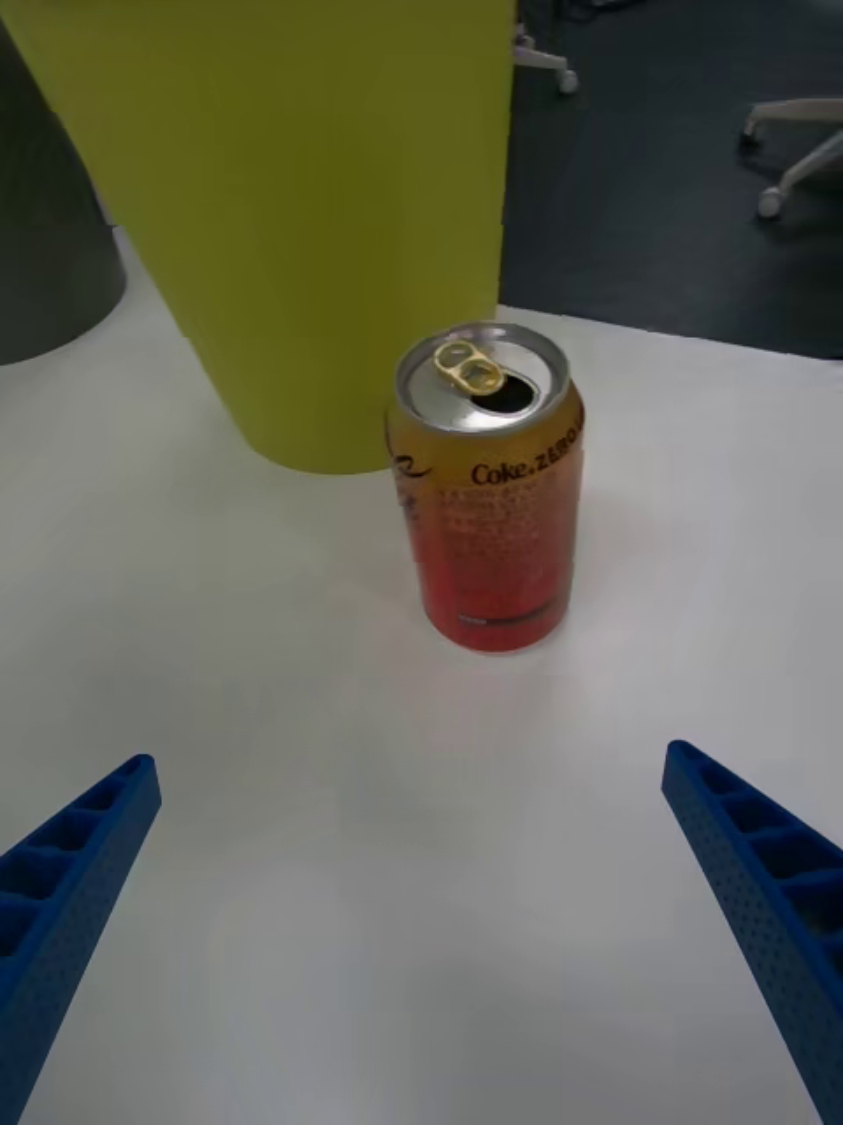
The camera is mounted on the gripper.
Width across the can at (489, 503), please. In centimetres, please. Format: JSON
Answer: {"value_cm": 6.2}
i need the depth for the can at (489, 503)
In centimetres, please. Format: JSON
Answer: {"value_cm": 21.1}
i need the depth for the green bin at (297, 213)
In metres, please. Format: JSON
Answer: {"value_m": 0.254}
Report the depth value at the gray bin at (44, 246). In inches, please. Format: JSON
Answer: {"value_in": 18.0}
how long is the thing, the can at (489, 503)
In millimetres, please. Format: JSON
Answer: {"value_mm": 129}
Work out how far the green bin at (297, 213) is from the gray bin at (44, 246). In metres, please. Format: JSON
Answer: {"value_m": 0.301}
